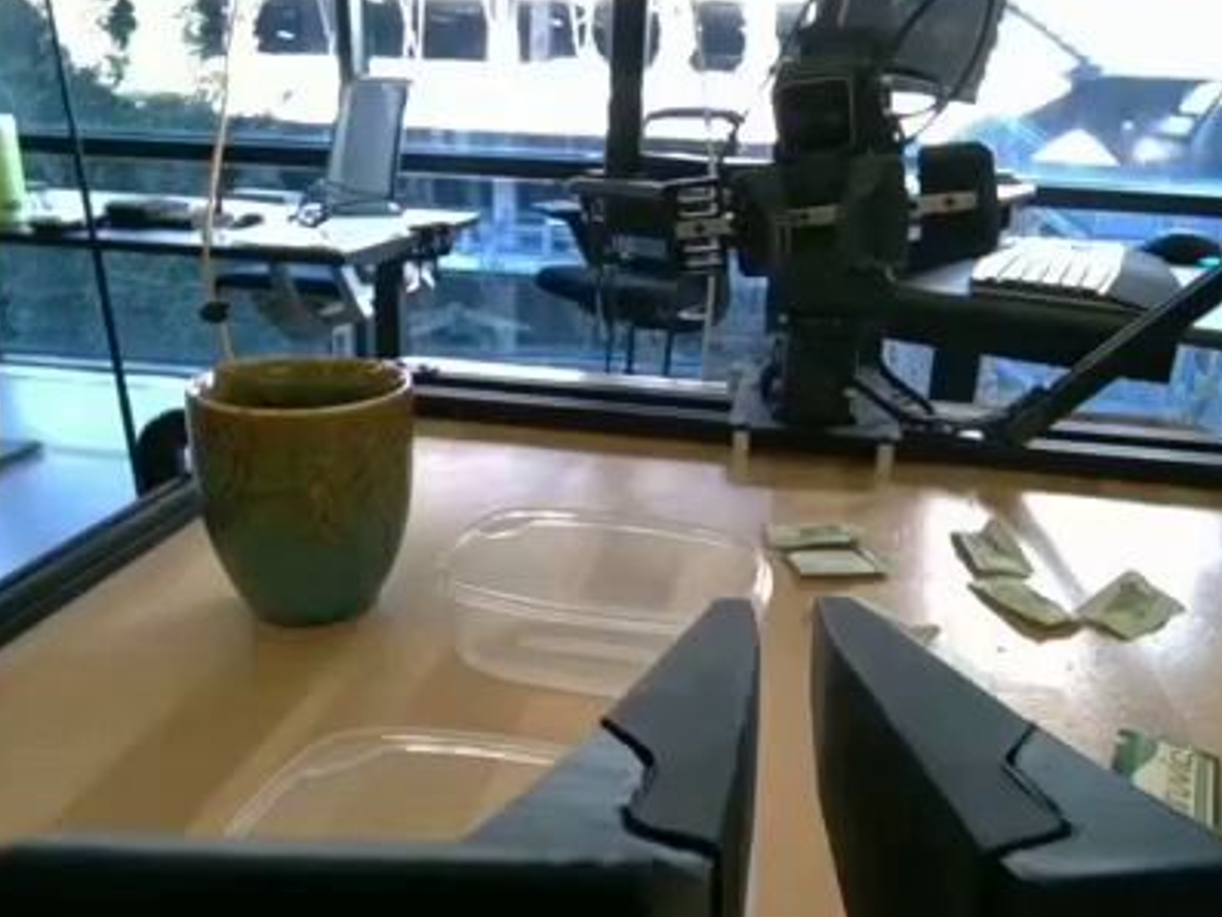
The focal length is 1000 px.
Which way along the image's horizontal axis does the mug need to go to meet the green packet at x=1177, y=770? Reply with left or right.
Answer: Right.
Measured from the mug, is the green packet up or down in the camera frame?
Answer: Down.
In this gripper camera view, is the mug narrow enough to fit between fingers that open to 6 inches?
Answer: Yes.
